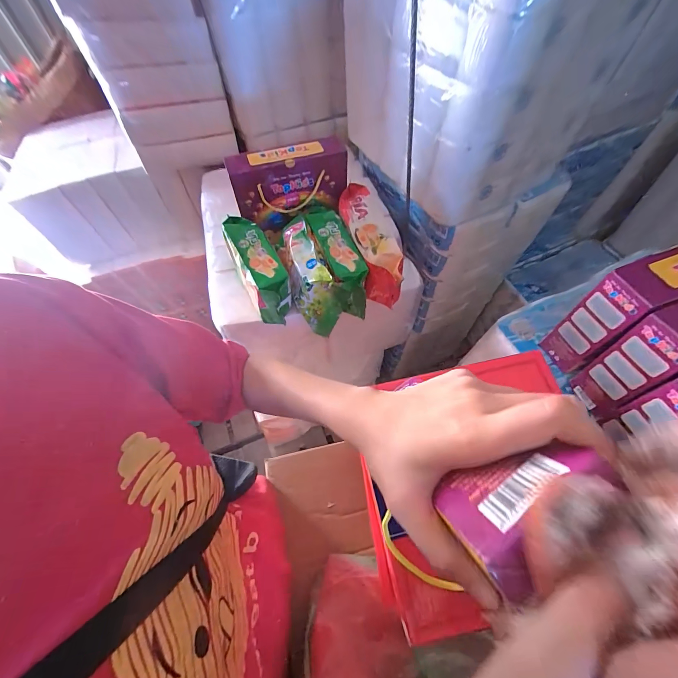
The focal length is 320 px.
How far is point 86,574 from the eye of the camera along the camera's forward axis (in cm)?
17.0

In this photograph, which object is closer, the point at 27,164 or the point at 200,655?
the point at 200,655

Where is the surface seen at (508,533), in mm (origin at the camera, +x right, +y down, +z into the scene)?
(66, 76, 126)

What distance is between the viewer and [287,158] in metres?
0.649

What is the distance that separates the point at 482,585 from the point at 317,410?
0.147m

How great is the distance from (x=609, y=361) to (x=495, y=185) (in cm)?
43.8

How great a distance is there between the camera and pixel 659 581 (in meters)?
0.097

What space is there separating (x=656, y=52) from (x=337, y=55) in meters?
0.738

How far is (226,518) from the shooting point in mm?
341

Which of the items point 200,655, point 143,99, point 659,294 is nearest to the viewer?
point 200,655

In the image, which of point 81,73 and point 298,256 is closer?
point 298,256

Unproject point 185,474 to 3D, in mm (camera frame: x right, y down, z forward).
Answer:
(-122, 107, 256)

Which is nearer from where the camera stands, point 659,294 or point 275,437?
point 659,294

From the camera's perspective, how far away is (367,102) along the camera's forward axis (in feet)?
2.459

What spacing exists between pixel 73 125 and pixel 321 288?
104.1cm

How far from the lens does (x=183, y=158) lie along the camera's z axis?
90.4 centimetres

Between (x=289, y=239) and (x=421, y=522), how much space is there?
625 mm

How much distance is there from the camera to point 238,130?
2.969 ft

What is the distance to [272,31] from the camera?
29.30 inches

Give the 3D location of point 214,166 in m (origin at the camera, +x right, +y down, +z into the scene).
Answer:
(-0.365, -0.507, 0.948)

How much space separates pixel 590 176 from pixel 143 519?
1.420 m

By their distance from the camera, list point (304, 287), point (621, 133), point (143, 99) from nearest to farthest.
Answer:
1. point (304, 287)
2. point (143, 99)
3. point (621, 133)

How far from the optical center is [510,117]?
566 millimetres
